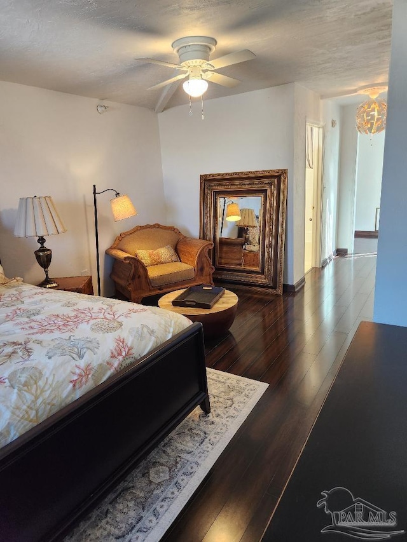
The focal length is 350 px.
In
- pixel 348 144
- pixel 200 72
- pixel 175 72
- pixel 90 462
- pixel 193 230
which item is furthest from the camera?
pixel 348 144

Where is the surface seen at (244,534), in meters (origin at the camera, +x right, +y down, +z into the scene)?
(0.18, 1.15, 1.51)

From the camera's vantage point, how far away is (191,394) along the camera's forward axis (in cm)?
213

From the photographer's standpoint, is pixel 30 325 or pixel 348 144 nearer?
pixel 30 325

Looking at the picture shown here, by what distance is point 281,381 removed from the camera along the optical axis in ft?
8.63

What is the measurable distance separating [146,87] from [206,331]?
2887 mm

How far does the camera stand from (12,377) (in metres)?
1.40

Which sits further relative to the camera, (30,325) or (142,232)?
(142,232)

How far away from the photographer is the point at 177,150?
5.17 m

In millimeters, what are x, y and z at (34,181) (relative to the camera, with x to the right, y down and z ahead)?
(-1788, -946, 3650)

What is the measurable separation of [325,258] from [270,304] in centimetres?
234

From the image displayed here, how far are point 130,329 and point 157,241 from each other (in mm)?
3125

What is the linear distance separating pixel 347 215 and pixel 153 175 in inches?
151

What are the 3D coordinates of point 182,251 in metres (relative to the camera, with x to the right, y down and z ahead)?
(-0.30, -0.27, 4.85)

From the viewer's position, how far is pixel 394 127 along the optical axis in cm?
182

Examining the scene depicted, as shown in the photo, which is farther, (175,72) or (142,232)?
(142,232)

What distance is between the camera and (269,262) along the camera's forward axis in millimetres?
4660

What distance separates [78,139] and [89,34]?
1651 mm

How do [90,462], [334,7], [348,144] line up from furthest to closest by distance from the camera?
[348,144], [334,7], [90,462]

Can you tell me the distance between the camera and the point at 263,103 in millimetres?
4387

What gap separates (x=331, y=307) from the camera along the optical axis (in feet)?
13.4

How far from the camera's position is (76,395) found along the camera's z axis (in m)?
1.47

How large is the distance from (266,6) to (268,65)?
1254mm
